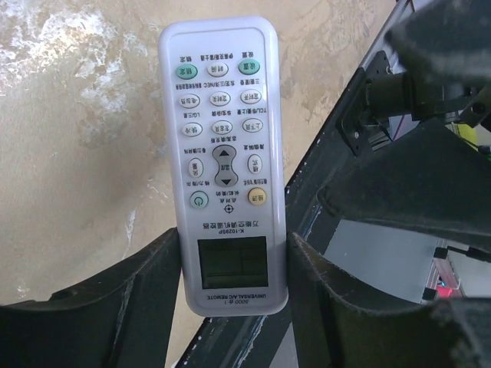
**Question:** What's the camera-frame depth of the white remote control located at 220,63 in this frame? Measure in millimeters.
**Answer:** 117

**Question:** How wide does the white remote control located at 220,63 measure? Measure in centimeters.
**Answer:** 4.6

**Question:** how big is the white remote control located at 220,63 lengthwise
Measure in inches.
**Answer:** 5.0

